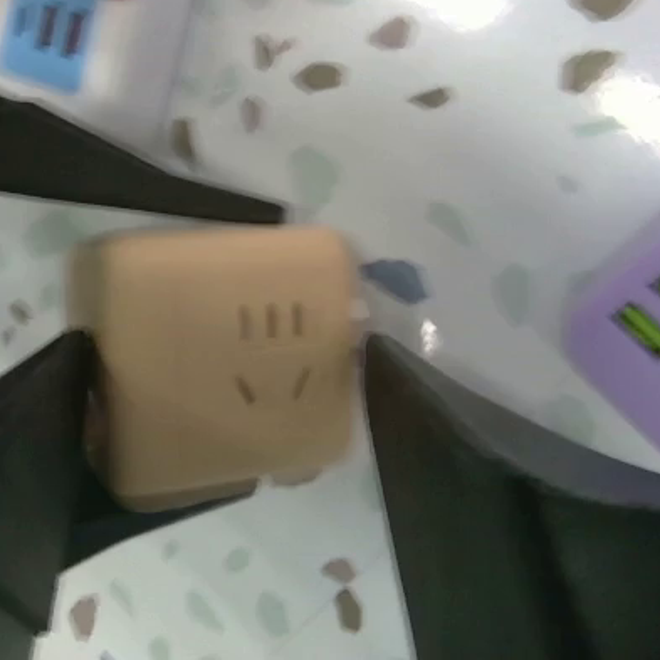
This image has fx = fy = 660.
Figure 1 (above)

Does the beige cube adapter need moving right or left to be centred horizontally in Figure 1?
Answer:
Right.
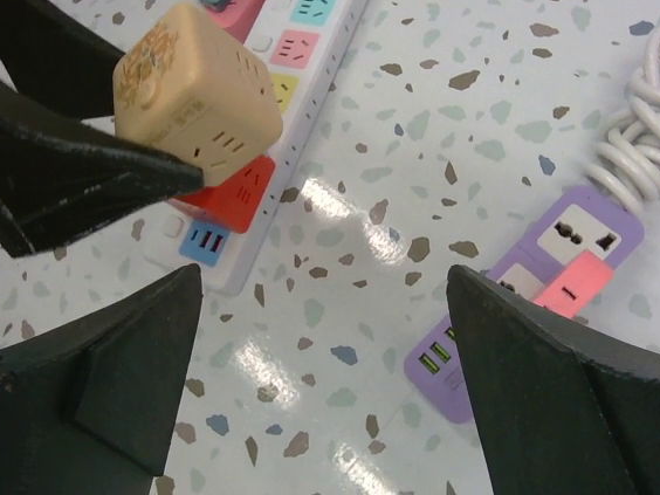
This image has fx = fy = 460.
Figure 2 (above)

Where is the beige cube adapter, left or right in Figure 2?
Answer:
Left.
